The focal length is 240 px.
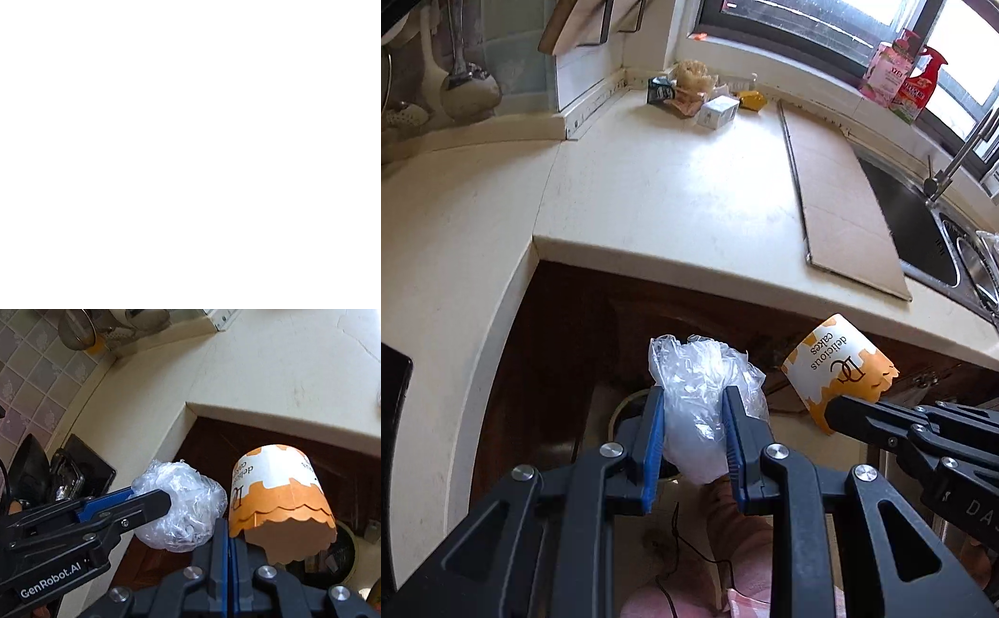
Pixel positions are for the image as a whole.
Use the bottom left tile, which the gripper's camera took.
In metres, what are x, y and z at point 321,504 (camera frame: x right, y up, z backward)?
(0.059, -0.019, -0.096)

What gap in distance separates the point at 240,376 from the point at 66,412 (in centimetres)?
65.2

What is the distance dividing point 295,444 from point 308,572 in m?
0.637

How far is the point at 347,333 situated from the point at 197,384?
248 mm

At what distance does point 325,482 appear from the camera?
1.239ft

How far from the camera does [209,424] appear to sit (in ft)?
1.393

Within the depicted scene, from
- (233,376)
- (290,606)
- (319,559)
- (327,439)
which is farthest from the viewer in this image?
(319,559)

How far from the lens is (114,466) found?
0.427 m

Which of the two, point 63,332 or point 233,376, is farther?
point 63,332

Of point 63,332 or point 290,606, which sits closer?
point 290,606

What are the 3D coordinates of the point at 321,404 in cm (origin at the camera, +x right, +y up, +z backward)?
(13.8, 6.4, -22.1)

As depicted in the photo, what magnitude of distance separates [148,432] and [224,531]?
31.9cm

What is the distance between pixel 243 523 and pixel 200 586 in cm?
3.4

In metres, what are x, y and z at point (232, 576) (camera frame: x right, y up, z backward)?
(0.014, -0.042, -0.081)

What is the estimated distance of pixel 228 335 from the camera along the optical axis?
1.308ft

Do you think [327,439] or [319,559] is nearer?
[327,439]

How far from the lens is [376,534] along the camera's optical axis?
0.478 meters

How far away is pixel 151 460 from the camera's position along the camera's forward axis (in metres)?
0.361

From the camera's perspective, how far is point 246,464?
0.125m

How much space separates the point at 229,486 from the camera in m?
0.546

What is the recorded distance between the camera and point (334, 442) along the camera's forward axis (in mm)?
217

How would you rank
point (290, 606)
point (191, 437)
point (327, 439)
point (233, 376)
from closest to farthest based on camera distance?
point (290, 606), point (327, 439), point (233, 376), point (191, 437)

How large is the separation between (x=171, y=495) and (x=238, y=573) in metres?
0.088
